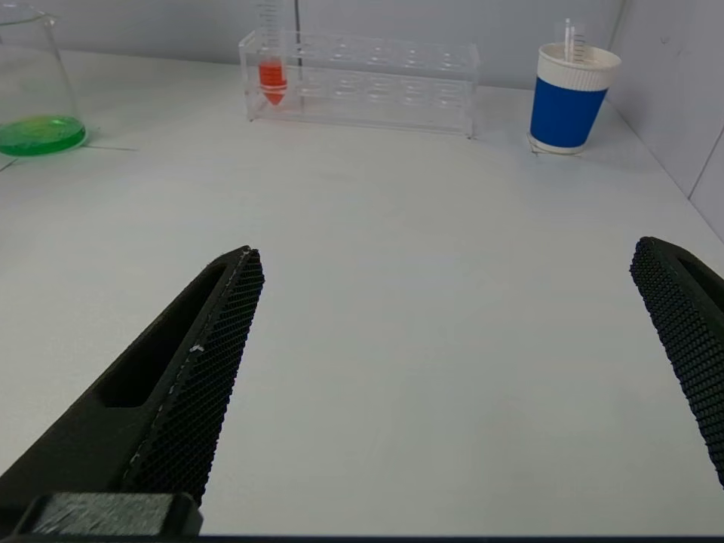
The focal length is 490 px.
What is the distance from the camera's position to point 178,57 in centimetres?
68.8

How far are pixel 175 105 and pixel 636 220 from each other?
0.479m

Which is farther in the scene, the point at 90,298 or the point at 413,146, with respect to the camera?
the point at 413,146

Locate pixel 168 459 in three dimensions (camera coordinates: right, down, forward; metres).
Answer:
(-0.030, 0.029, 0.079)

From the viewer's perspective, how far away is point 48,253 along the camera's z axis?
0.346 metres

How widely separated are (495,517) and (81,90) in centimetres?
61.1

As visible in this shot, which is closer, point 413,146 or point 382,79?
point 413,146

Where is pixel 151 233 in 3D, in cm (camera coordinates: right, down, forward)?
(-15.0, -2.7, 36.7)

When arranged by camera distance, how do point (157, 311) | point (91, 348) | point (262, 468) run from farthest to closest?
point (157, 311)
point (91, 348)
point (262, 468)

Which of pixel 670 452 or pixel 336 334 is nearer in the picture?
pixel 670 452

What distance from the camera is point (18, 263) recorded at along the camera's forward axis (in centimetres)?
33.8

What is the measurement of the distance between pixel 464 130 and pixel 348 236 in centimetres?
23.0

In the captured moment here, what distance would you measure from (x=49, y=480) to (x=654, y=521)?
0.231m

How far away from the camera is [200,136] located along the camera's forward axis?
0.495 m

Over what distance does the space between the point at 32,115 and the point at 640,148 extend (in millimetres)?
581

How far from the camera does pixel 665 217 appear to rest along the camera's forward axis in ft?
1.313

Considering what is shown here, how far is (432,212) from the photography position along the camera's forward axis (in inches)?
15.62

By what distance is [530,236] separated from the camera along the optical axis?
37.3cm

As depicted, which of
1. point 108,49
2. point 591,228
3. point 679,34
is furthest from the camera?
point 108,49

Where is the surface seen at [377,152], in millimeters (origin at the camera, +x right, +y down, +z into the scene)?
(16, -115, 477)

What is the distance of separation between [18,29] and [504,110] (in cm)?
46.6

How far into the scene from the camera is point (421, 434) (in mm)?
238

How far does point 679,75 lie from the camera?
0.455m
